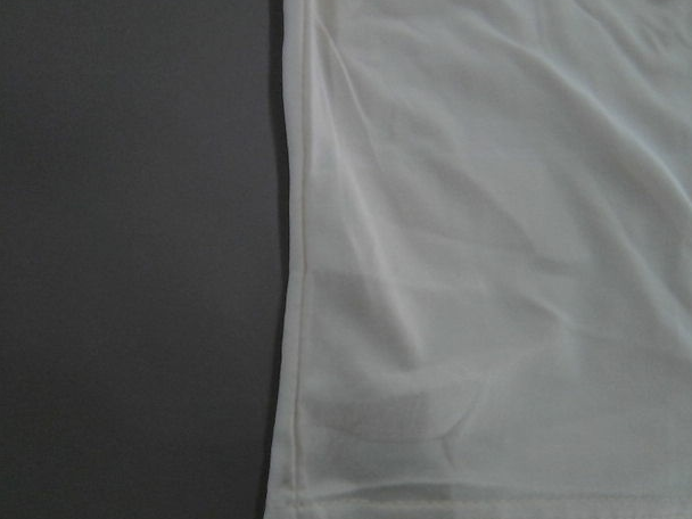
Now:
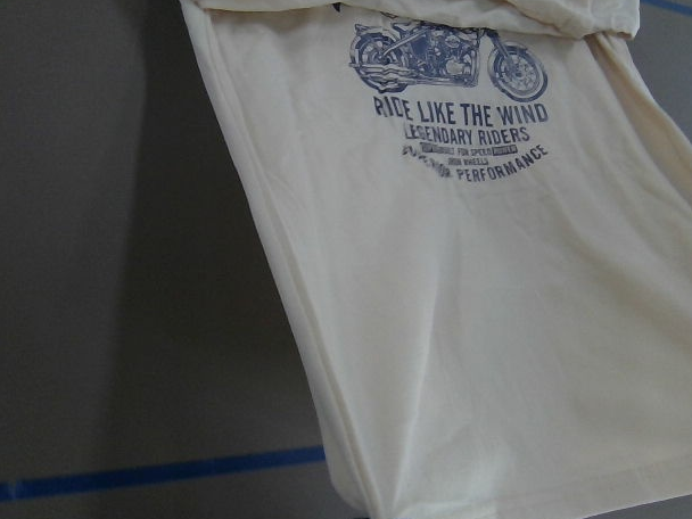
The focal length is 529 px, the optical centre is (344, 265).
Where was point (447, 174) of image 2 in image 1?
out of view
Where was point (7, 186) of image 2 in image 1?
[16, 207]
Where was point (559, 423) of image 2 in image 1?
out of view
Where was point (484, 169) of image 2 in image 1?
out of view
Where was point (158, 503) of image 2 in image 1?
out of view
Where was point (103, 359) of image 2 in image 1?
out of view
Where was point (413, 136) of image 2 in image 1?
out of view
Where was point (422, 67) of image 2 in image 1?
out of view
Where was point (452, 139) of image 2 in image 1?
out of view
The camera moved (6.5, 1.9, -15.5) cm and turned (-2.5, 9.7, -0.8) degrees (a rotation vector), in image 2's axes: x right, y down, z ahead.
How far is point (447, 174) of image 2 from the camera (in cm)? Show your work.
Match in image 1: out of view, so can't triangulate
Estimated depth ≈ 33.6 cm
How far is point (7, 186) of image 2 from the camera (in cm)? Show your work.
Match in image 1: (16, 207)
Lens distortion: small
Without the rotation = (16, 207) rotated by (2.5, -9.7, 0.8) degrees = (-126, 168)
Parallax in x = -126 - 7 = -133 px
Pixels from centre = -126 - 344 = -470 px
Depth = (focal length · move right - pixels from centre · move ahead) / parallax = (529 · 6.5 - (-470) · (-15.5)) / (-133) = (3438.5 - 7285) / (-133) = -3846.5 / (-133) = 28.9 cm
